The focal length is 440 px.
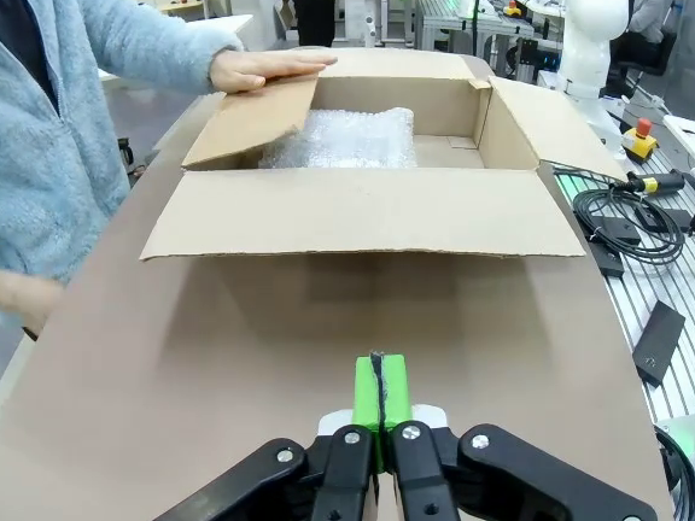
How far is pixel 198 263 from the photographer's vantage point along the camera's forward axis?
17.85 inches

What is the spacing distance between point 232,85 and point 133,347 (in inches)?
13.77

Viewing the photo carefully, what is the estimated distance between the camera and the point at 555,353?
36.1 cm

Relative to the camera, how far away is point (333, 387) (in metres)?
0.34

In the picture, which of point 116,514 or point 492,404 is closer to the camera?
point 116,514

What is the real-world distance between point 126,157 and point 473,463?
1.68m

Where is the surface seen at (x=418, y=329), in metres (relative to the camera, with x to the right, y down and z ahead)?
(0.063, 0.062, 0.386)

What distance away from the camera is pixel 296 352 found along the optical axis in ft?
1.22

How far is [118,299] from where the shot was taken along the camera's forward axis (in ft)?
1.36

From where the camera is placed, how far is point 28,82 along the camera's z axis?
0.41 meters

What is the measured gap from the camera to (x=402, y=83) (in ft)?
1.92

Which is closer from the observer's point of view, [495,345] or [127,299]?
[495,345]

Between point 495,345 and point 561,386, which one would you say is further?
point 495,345

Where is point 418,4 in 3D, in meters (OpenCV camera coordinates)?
(0.433, -1.581, 2.358)

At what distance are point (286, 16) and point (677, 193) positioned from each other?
12.983ft

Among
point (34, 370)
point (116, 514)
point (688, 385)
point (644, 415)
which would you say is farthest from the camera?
point (688, 385)

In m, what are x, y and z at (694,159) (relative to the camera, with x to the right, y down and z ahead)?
(0.870, -0.253, 0.830)

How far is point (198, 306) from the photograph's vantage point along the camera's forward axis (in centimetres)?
40.8

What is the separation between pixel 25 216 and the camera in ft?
1.53

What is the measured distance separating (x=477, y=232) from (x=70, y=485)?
381 millimetres

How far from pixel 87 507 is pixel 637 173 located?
1.12 metres

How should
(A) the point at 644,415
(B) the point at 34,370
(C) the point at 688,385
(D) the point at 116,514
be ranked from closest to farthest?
1. (D) the point at 116,514
2. (A) the point at 644,415
3. (B) the point at 34,370
4. (C) the point at 688,385

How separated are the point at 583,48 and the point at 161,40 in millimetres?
782
